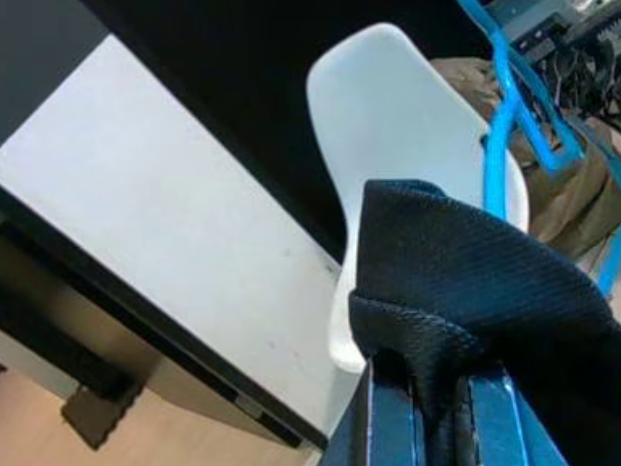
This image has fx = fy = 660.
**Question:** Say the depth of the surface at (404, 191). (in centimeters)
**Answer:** Roughly 9.1 cm

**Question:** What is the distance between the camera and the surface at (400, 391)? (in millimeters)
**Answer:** Roughly 85 mm

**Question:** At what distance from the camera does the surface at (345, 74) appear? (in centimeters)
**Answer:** Roughly 110.5 cm

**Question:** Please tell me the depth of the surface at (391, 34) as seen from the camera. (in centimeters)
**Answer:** Roughly 104.1 cm

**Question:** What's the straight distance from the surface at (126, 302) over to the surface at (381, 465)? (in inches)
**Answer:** Roughly 42.7 in

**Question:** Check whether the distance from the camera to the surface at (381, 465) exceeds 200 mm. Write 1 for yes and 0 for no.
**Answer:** 0

